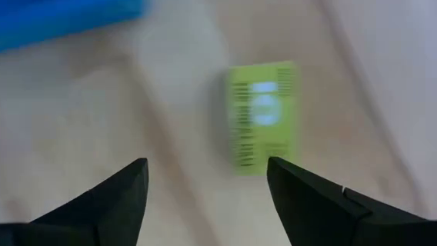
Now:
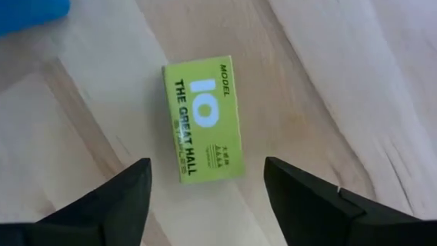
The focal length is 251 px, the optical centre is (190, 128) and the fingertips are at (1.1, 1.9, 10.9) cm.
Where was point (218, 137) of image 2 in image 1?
[275, 136]
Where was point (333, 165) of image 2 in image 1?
[380, 174]
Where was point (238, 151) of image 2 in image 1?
[294, 149]
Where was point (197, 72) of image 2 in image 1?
[260, 75]
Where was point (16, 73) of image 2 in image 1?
[93, 63]
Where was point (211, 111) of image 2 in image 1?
[270, 111]
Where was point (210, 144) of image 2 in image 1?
[268, 141]
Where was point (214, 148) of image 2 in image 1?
[271, 145]
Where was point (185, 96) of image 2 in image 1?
[247, 96]
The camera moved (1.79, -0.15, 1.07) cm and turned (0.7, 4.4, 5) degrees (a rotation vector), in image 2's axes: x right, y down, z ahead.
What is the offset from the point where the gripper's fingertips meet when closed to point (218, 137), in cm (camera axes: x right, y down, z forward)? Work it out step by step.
In image 1: (275, 136)
Lens distortion: small
Without the rotation = (275, 136) rotated by (-0.7, -4.4, -5) degrees = (255, 132)
Parallax in x = 255 − 218 = 37 px
Pixels from centre = 255 − 190 = 65 px
Depth = (focal length × move right − pixels from centre × move ahead) / parallax = (251 × 1.79 − 65 × 1.07) / 37 = (449.29 − 69.55) / 37 = 379.74 / 37 = 10.3 cm
Right of the camera = (x − centre x) × depth / focal length = (218 − 190) × 10.3 / 251 = 1.1 cm
Down from the camera = (y − centre y) × depth / focal length = (137 − 128) × 10.3 / 251 = 0.4 cm
Offset = (right, down, depth) − fingertips = (1.1, 0.4, 10.3) − (1.1, 1.9, 10.9) = (0.0, -1.5, -0.6) cm
If I closed now, would that point be between the fingertips? maybe
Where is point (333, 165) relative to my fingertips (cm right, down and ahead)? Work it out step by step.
In image 1: (380, 174)
Lens distortion: small
Without the rotation = (380, 174) rotated by (-0.7, -4.4, -5) degrees = (355, 160)
Parallax in x = 355 − 333 = 22 px
Pixels from centre = 355 − 190 = 165 px
Depth = (focal length × move right − pixels from centre × move ahead) / parallax = (251 × 1.79 − 165 × 1.07) / 22 = (449.29 − 176.55) / 22 = 272.74 / 22 = 12.4 cm
Right of the camera = (x − centre x) × depth / focal length = (333 − 190) × 12.4 / 251 = 7.1 cm
Down from the camera = (y − centre y) × depth / focal length = (165 − 128) × 12.4 / 251 = 1.8 cm
Offset = (right, down, depth) − fingertips = (7.1, 1.8, 12.4) − (1.1, 1.9, 10.9) = (6.0, -0.1, 1.5) cm
If I closed now, would that point be between the fingertips? no
